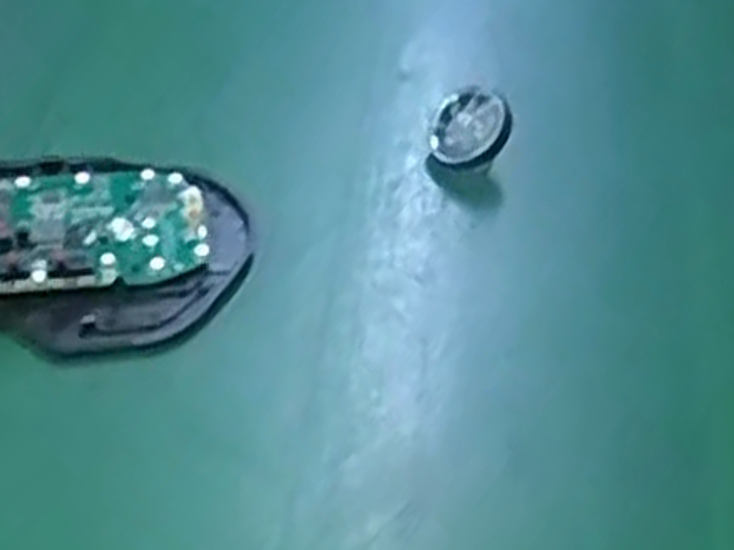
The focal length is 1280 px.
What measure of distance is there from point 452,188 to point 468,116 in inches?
0.90

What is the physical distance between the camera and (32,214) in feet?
1.198

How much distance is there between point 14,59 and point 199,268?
0.519ft

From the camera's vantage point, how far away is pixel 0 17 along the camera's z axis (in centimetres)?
47.7

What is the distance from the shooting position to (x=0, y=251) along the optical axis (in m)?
0.348

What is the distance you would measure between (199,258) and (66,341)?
0.150ft

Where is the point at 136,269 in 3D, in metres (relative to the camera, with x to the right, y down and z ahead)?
(-0.064, -0.001, 0.356)

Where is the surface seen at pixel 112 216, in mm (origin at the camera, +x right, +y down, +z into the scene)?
(-74, -17, 369)

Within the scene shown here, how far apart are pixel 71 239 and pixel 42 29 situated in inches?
6.07

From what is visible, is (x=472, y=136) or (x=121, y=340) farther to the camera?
(x=472, y=136)

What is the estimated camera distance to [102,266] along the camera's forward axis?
35.3 centimetres

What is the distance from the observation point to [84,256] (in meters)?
0.354

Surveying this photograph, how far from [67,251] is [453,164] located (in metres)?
0.123

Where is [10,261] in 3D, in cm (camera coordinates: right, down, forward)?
(-9.7, -0.4, 34.5)

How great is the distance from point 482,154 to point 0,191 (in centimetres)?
14.6

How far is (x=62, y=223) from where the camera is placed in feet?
1.194

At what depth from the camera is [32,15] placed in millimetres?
483

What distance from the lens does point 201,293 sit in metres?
0.357

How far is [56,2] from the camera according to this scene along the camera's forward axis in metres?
0.487
